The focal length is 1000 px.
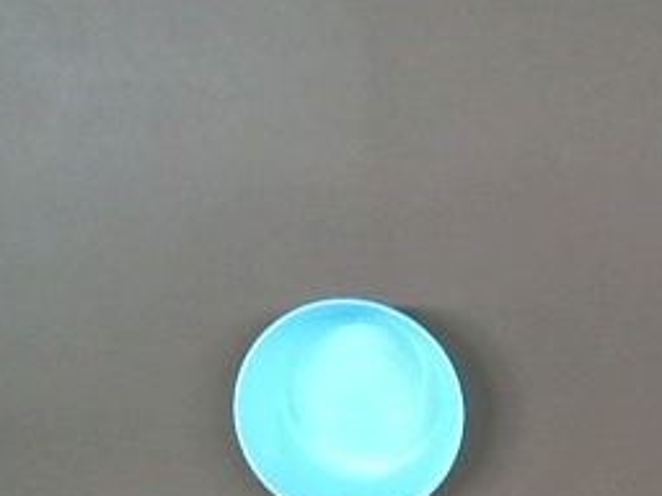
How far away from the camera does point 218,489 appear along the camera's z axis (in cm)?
58.2

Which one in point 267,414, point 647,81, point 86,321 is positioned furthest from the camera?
point 86,321

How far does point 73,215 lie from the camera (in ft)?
1.929

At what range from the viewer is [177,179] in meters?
0.574

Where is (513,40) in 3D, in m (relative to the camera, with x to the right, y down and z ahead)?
(0.096, -0.109, 0.532)

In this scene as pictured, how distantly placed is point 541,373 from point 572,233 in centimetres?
7.8

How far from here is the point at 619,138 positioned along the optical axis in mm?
523

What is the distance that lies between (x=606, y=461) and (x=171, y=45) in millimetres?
325

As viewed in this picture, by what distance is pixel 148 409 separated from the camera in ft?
1.926

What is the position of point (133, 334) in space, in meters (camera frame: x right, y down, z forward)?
(-0.108, 0.050, 0.586)

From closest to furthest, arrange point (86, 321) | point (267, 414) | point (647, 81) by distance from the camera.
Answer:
point (647, 81)
point (267, 414)
point (86, 321)

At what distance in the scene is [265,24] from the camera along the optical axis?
1.833 ft

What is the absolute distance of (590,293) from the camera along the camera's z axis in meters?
0.531

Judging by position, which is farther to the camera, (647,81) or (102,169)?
(102,169)

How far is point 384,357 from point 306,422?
58 mm

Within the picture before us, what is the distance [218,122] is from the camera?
1.862 ft

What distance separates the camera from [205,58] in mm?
567

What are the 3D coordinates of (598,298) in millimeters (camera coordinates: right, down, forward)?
(145, 27, 530)

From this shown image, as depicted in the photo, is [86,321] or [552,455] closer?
[552,455]

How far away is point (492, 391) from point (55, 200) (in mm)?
261

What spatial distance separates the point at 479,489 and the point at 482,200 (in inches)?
6.38

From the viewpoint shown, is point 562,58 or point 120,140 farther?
point 120,140

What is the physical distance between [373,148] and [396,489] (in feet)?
0.606
